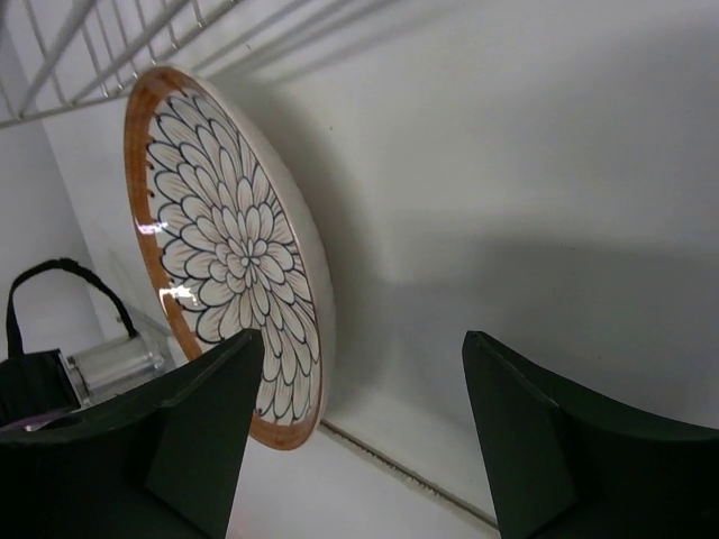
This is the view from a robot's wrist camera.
> how far do the fingers have to go forward to get to the plate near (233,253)
Tell me briefly.
Close to 10.4 cm.
> Find the left/right offset of the plate relative to the tips of the gripper. Tell me briefly.
About 7.7 cm left.
